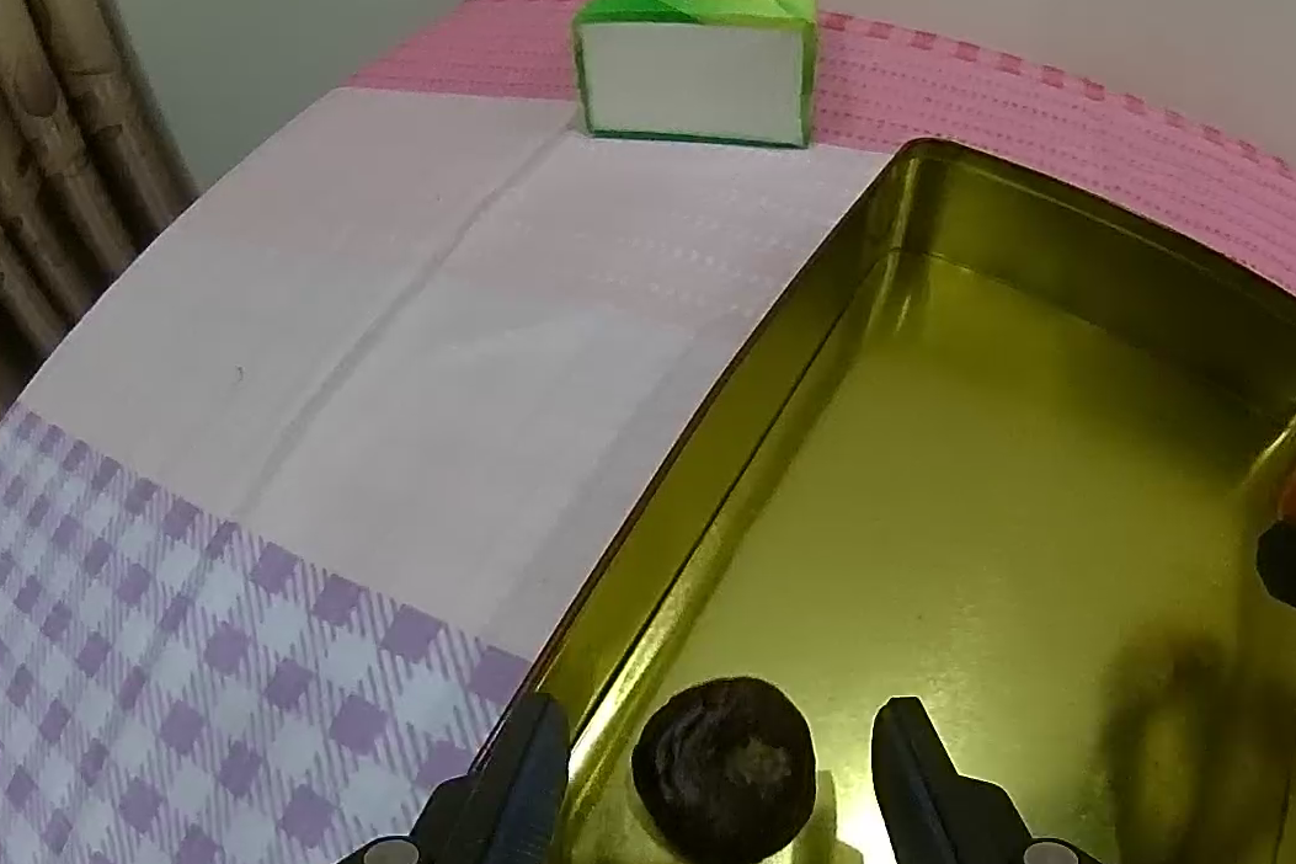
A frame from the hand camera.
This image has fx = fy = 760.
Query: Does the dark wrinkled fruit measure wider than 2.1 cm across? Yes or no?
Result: yes
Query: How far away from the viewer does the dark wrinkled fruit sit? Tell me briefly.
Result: 13.6 cm or so.
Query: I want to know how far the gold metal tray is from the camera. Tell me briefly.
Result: 24.8 cm, roughly.
